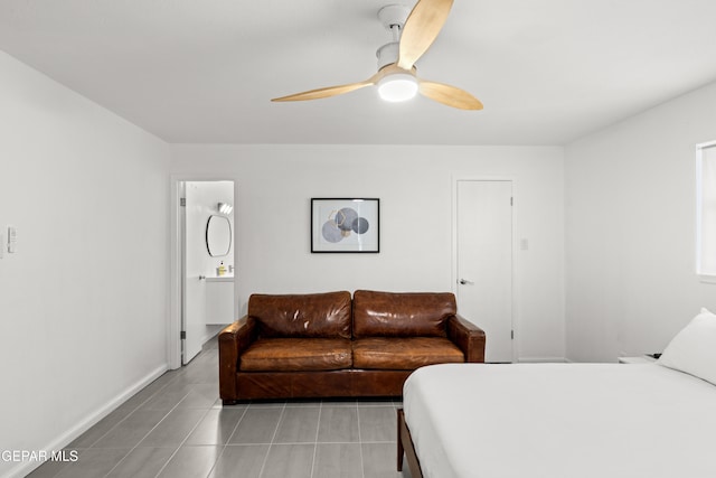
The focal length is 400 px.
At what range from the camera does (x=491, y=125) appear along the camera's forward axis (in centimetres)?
370

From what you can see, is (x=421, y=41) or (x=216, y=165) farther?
(x=216, y=165)

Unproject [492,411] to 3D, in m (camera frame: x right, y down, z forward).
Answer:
(0.58, 0.74, 1.71)

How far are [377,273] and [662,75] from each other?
9.65 feet

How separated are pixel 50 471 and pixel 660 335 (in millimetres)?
4308

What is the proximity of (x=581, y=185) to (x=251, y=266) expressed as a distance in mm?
3617

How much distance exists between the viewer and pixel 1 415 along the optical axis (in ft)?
7.15

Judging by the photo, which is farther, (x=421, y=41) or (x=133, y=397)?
(x=133, y=397)

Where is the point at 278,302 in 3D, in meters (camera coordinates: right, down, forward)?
(-0.81, 0.64, 4.04)

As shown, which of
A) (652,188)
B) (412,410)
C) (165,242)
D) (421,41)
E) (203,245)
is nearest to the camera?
(421,41)

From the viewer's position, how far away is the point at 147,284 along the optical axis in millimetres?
3887

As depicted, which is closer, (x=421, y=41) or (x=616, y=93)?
(x=421, y=41)

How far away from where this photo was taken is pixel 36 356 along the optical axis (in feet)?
8.01

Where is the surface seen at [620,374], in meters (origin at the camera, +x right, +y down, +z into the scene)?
(1.45, 0.75, 2.20)

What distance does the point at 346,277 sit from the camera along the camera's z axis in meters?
4.44

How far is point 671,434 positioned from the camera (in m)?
1.50

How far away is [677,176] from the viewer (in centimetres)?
296

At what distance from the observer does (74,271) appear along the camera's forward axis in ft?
9.21

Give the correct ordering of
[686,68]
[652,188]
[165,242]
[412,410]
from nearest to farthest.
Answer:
[412,410] → [686,68] → [652,188] → [165,242]

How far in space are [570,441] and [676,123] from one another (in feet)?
8.94

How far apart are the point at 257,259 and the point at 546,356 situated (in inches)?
134

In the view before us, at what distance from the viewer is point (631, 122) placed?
3426 millimetres

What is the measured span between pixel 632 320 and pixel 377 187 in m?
2.70
